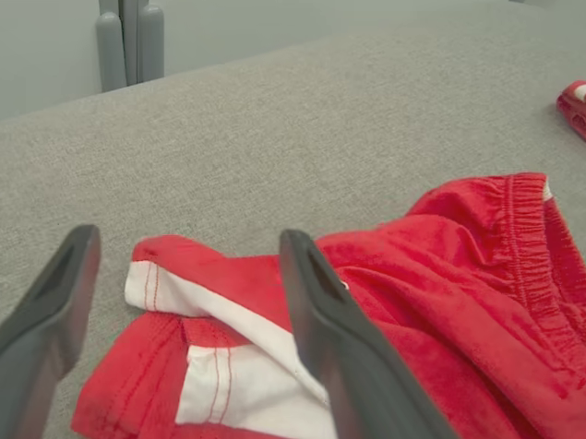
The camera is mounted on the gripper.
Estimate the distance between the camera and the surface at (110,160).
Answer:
Approximately 28.2 centimetres
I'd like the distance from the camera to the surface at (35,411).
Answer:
Approximately 6.4 centimetres
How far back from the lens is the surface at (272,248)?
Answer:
Approximately 26.7 centimetres
